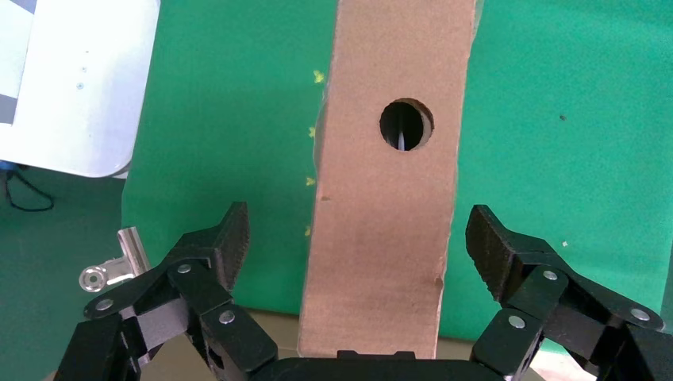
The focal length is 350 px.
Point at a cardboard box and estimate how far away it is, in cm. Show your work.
Pixel: (382, 278)
Edges: (317, 170), (455, 185)
Size in the image = sqrt((455 - 317)^2 + (185 - 170)^2) = 139 px
Actual size: about 5.2 cm
Distance from the camera = focal length * actual size / size in the image = 350 * 5.2 / 139 = 13.1 cm
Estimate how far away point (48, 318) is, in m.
1.05
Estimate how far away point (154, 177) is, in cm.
37.1
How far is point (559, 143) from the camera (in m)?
0.36
